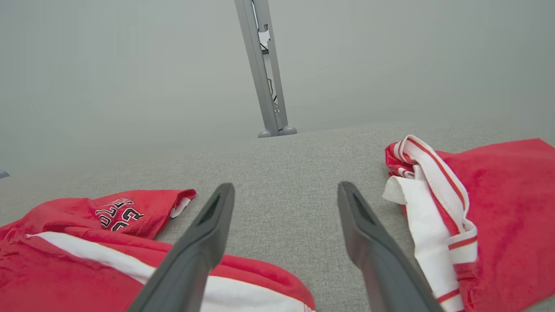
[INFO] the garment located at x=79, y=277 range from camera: 213 millimetres
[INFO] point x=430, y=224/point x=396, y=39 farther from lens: point x=396, y=39
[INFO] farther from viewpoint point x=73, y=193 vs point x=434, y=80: point x=434, y=80
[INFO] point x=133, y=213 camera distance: 281 millimetres
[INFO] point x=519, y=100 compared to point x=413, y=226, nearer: point x=413, y=226
